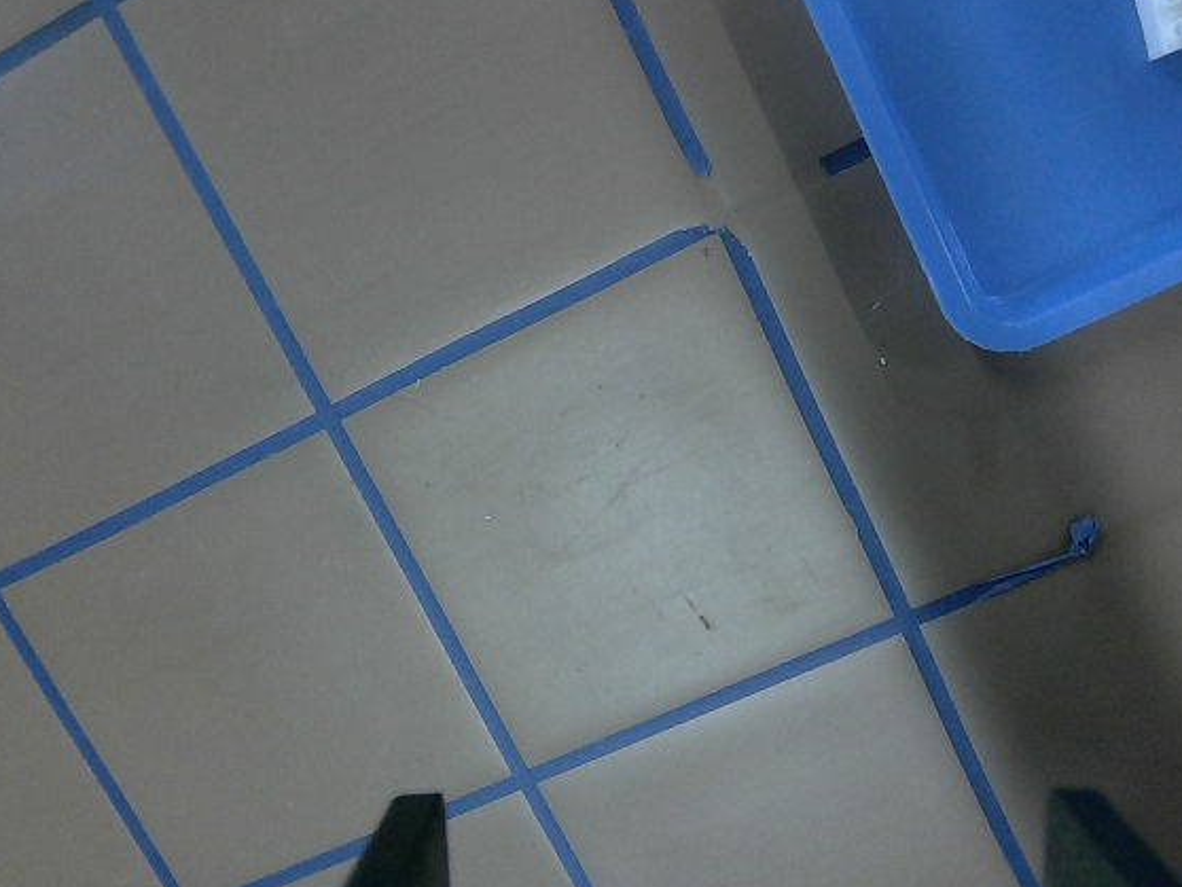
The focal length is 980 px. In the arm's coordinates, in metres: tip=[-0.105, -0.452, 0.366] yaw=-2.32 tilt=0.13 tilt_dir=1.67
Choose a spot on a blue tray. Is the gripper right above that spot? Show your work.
Blue tray: at (1066, 172)
Where the gripper would land: (758, 417)
Gap right in the image ≈ 0.152 m
Gap up in the image ≈ 0.125 m
Image right, in the arm's axes = (cos(yaw), sin(yaw)) = (cos(-2.32), sin(-2.32)) = (-0.681, -0.732)
Image up, in the arm's axes = (-sin(yaw), cos(yaw)) = (0.732, -0.681)
Move = gap right * image right + gap up * image up = 0.152 * (-0.681, -0.732) + 0.125 * (0.732, -0.681) = (-0.012, -0.196) m
New position = tip + move = (-0.105, -0.452) + (-0.012, -0.196) = (-0.117, -0.648) m
Length of the move = sqrt((-0.012)^2 + (-0.196)^2) = 0.196 m
Lined up (within 0.02 m)? 0.196 >= 0.02, so no
